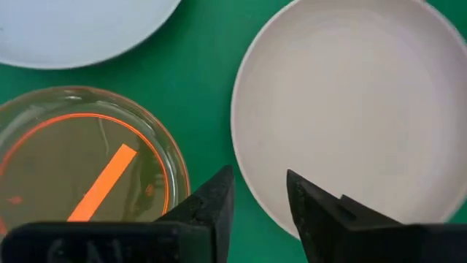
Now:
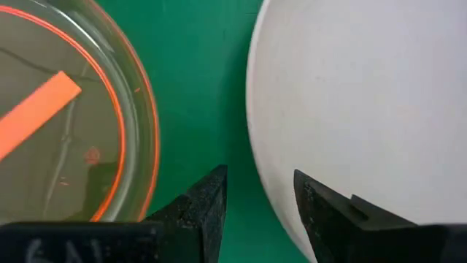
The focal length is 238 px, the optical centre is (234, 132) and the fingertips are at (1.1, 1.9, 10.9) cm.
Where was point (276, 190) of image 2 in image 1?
[263, 197]
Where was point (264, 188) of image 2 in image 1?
[253, 196]
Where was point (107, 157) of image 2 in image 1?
[159, 189]
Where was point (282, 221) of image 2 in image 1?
[276, 222]
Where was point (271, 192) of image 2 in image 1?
[259, 199]
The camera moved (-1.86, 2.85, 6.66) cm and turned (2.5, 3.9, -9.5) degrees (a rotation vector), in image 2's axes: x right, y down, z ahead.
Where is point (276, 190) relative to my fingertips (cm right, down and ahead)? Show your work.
Match in image 1: (263, 197)
Lens distortion: small
Corrected for the turn = (263, 197) rotated by (-2.5, -3.9, 9.5) degrees = (235, 211)
Parallax in x = 235 - 276 = -41 px
Pixels from centre = 235 - 234 = 1 px
Depth = (focal length * move right - pixels from centre * move ahead) / parallax = (238 * (-1.86) - 1 * 6.66) / (-41) = (-442.68 - 6.66) / (-41) = -449.34 / (-41) = 11.0 cm
Right of the camera = (x - centre x) * depth / focal length = (276 - 234) * 11.0 / 238 = 1.9 cm
Down from the camera = (y - centre y) * depth / focal length = (190 - 132) * 11.0 / 238 = 2.7 cm
Offset = (right, down, depth) - fingertips = (1.9, 2.7, 11.0) - (1.1, 1.9, 10.9) = (0.8, 0.8, 0.1) cm
Would closing now pinch that exact spot? yes
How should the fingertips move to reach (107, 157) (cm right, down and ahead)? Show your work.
Match in image 1: (159, 189)
Lens distortion: small
Corrected for the turn = (159, 189) rotated by (-2.5, -3.9, 9.5) degrees = (130, 187)
Parallax in y = 187 - 157 = 30 px
Pixels from centre = 187 - 132 = 55 px
Depth = (focal length * move down - pixels from centre * move ahead) / parallax = (238 * 2.85 - 55 * 6.66) / 30 = (678.3 - 366.3) / 30 = 312 / 30 = 10.4 cm
Right of the camera = (x - centre x) * depth / focal length = (107 - 234) * 10.4 / 238 = -5.5 cm
Down from the camera = (y - centre y) * depth / focal length = (157 - 132) * 10.4 / 238 = 1.1 cm
Offset = (right, down, depth) - fingertips = (-5.5, 1.1, 10.4) - (1.1, 1.9, 10.9) = (-6.6, -0.8, -0.5) cm
Would closing now pinch that exact spot? no
